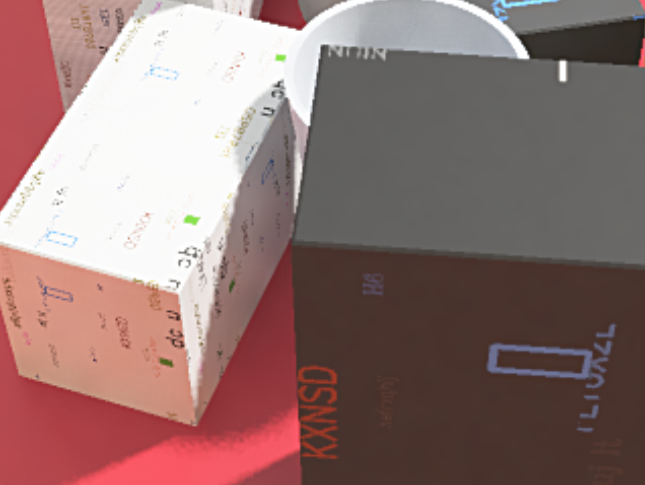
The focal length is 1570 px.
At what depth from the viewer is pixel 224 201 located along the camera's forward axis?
1.590 feet

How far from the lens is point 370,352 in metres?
0.369

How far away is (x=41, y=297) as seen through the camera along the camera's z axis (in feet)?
1.602

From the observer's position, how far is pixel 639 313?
0.348 metres

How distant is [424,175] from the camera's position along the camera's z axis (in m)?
0.355
